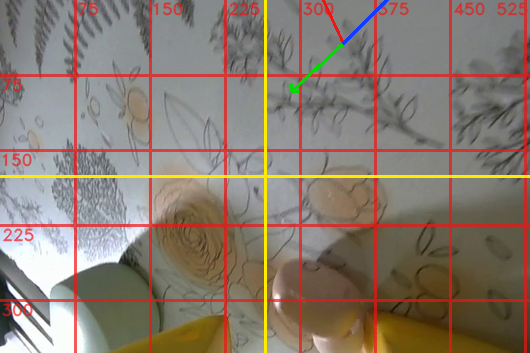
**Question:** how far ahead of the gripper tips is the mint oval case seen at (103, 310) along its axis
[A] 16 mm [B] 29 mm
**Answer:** [B]

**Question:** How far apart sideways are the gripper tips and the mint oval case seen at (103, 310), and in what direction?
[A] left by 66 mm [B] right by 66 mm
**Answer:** [A]

